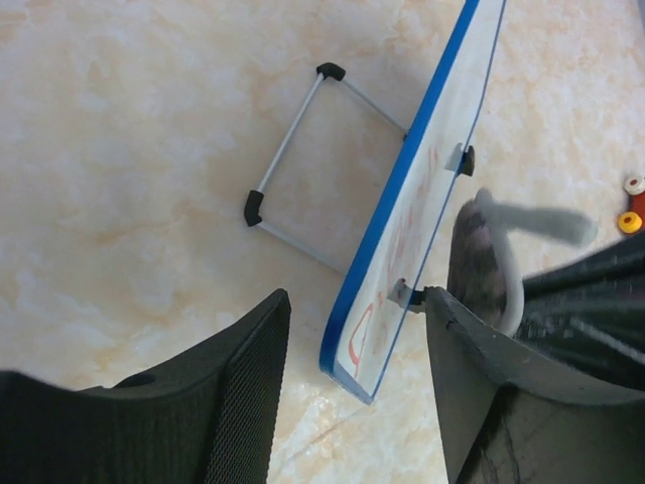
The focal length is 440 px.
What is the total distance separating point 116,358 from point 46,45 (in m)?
0.192

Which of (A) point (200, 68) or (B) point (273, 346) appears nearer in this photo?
(B) point (273, 346)

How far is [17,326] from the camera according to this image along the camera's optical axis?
0.251 m

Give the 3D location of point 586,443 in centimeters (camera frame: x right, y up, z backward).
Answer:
(2.9, -2.3, -4.6)

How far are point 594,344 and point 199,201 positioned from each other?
24.8cm

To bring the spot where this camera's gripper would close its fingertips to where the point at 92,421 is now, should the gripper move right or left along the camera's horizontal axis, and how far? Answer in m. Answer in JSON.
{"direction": "left", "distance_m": 0.035}

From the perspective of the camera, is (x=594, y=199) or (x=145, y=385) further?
(x=594, y=199)

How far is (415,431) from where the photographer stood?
0.369 m

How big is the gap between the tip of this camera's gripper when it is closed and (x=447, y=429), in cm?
5.4

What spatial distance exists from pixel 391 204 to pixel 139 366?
20.3 cm

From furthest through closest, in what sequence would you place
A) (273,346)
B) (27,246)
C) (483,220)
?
(27,246)
(483,220)
(273,346)

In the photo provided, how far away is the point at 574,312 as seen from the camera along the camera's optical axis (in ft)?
0.533

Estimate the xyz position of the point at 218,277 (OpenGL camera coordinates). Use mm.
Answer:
(-71, -25, -305)

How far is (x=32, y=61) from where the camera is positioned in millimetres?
268

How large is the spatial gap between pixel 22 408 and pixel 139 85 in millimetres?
299

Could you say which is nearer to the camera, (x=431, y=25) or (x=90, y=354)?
(x=90, y=354)

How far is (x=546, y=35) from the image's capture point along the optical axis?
54.4 centimetres

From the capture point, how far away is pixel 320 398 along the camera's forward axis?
331 millimetres

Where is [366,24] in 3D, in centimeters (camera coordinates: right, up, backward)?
(4.1, 19.9, -39.6)

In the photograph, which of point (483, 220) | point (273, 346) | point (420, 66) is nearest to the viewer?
point (273, 346)

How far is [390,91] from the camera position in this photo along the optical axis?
400 millimetres

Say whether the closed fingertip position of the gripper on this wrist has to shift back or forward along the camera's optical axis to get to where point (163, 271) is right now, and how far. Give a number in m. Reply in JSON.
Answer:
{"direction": "forward", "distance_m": 0.141}

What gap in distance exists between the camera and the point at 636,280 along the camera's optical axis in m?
0.155

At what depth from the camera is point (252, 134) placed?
1.081ft

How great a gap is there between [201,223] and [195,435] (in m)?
0.252

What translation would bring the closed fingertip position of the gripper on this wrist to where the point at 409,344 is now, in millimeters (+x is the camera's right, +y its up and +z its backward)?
(64, -70, -227)

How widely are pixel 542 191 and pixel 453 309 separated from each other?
1.481 feet
